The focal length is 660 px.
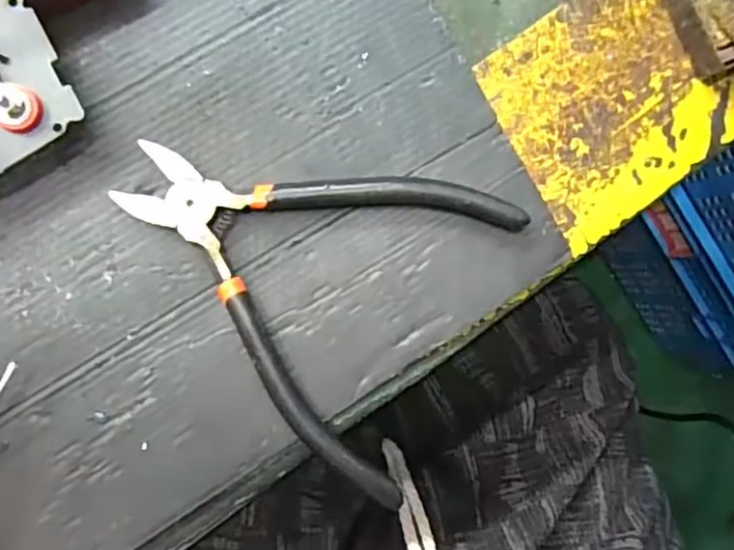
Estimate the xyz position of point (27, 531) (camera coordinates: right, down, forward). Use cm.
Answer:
(-12.3, 9.3, 24.2)

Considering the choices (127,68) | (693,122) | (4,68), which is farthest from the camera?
(693,122)

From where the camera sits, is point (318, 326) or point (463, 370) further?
point (463, 370)

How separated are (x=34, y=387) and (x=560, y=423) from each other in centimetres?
28.8

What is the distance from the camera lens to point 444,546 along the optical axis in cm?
34.5

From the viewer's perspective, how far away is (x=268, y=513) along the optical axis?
0.335m

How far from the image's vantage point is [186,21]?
0.256 metres

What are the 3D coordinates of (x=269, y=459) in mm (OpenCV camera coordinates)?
(-38, 72, 256)

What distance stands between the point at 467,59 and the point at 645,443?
1.069 metres

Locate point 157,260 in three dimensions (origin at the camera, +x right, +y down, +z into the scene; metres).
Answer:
(-0.079, -0.006, 0.251)

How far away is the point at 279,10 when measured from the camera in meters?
0.258

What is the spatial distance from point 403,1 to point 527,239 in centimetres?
10.9

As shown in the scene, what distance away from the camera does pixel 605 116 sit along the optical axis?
0.906 feet

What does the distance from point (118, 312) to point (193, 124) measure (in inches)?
3.01

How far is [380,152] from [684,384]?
1.043m

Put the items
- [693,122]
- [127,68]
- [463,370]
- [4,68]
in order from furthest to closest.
[463,370] → [693,122] → [127,68] → [4,68]

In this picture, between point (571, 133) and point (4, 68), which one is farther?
point (571, 133)

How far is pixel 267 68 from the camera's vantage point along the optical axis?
0.257 metres

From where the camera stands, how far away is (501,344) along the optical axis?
41.4 cm

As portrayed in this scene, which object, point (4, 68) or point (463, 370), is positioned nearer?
point (4, 68)

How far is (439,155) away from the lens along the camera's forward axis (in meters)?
0.265

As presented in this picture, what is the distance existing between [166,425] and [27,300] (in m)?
0.068

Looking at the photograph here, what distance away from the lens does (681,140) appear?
27.9cm
